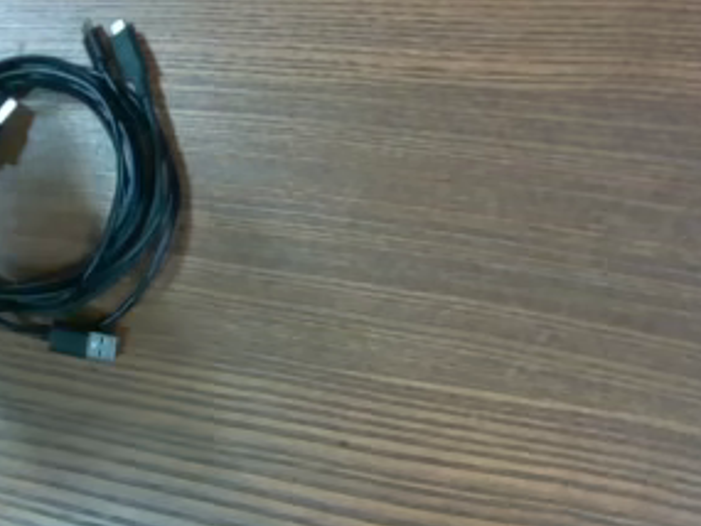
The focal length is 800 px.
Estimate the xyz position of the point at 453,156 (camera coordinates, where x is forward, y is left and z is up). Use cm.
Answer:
(32.9, -3.9, 4.2)

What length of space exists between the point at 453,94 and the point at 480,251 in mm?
64

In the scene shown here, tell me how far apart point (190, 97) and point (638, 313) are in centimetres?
20.0

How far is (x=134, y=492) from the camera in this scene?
13.38 inches

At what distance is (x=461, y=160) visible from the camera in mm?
328

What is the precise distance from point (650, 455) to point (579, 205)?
0.312 feet

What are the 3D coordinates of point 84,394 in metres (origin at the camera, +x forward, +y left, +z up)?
(0.346, 0.120, -0.060)

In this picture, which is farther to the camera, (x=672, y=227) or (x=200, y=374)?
(x=200, y=374)

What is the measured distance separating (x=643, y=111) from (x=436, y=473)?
0.514 ft

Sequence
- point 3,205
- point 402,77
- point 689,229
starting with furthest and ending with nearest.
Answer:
1. point 3,205
2. point 402,77
3. point 689,229

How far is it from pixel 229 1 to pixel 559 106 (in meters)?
0.144

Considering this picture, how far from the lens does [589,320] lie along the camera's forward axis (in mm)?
317

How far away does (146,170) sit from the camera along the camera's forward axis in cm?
34.1

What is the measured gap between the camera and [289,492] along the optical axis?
0.329 metres

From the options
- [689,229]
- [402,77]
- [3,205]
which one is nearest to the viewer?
[689,229]

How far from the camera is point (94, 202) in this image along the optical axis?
352mm

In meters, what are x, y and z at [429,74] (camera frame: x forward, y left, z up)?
(0.333, -0.030, 0.075)

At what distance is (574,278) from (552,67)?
0.082m

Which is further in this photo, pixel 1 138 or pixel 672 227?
pixel 1 138

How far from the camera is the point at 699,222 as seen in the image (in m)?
0.314

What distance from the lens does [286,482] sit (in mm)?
330

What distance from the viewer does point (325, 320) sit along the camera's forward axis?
0.332m

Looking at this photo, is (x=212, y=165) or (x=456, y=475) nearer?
(x=456, y=475)
